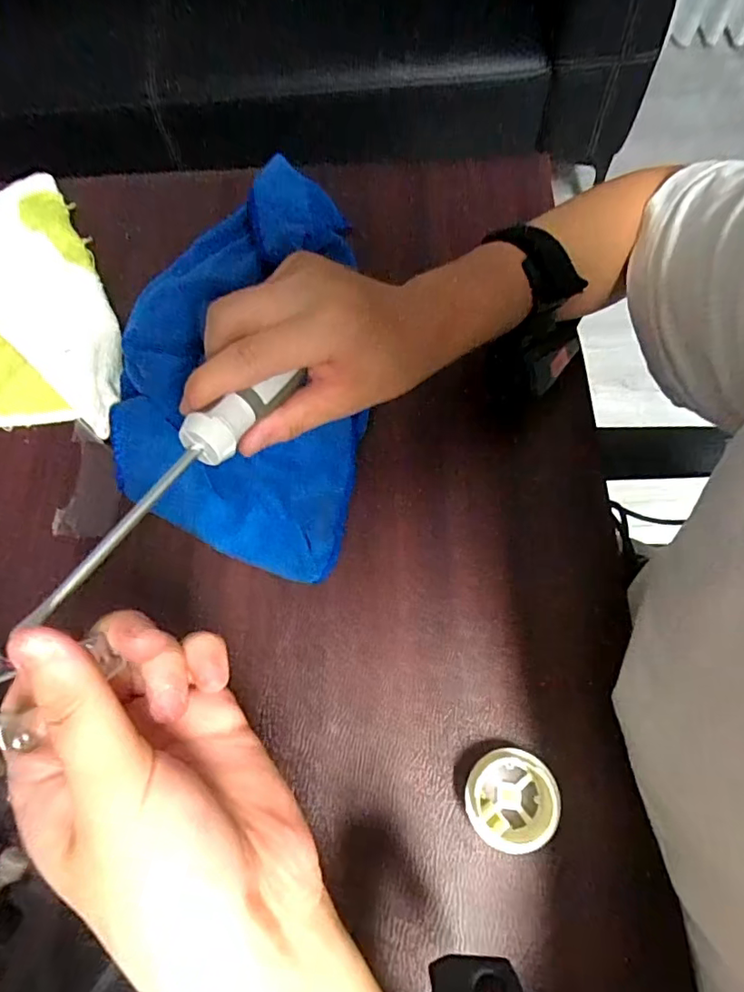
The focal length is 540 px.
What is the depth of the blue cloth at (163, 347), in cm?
38.4
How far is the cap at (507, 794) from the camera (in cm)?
29.0
